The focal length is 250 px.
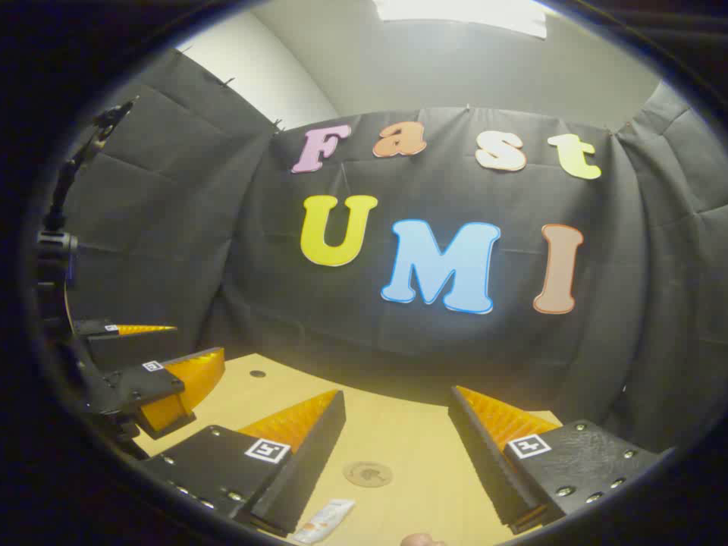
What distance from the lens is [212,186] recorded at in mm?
1002

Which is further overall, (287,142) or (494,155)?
(287,142)

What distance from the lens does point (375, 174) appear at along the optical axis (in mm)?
954

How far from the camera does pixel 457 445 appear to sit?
407 millimetres

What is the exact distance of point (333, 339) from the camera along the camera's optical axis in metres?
0.824

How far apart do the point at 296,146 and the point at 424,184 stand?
0.847 metres

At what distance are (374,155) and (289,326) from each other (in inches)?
35.59

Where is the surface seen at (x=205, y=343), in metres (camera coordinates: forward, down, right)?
(0.986, 0.379, -0.804)

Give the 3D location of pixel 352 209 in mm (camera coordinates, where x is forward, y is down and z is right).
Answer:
(945, -286, -51)

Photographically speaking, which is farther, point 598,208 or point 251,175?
point 251,175

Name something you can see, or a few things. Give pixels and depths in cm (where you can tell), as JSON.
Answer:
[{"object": "desktop", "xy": [396, 433], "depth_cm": 48.1}, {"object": "round brown coaster", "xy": [368, 475]}, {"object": "toothpaste tube", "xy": [324, 522]}]

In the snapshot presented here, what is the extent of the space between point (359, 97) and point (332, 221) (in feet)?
7.529

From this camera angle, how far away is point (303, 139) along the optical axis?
1.205 meters

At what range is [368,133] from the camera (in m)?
1.050

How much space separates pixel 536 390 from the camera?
1.717 ft

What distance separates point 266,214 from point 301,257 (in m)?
0.385

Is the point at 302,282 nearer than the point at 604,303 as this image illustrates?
No

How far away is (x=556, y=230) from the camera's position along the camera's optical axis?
0.596 meters
